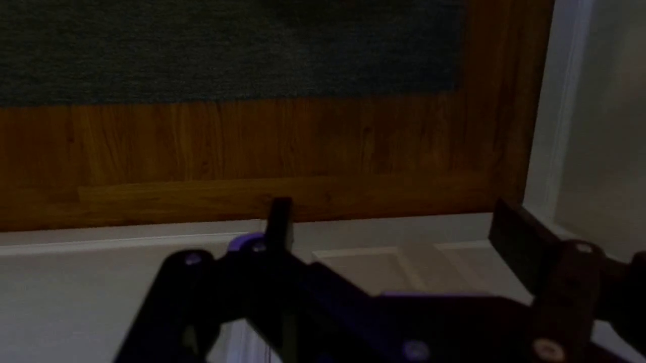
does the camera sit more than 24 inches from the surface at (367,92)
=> yes
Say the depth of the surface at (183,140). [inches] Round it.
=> The camera is 45 inches from the surface at (183,140).
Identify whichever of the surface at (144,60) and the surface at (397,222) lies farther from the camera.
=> That's the surface at (397,222).
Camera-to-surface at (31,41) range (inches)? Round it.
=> Maybe 39 inches.
